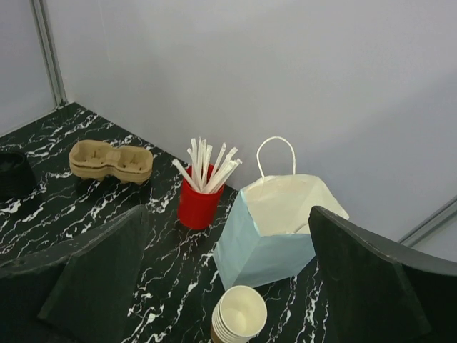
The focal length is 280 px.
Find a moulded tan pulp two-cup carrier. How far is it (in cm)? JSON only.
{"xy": [94, 160], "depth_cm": 80.8}
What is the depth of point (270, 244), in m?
0.51
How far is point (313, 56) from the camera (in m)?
0.57
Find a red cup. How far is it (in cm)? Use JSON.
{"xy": [197, 207], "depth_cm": 70.7}
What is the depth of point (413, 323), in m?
0.07
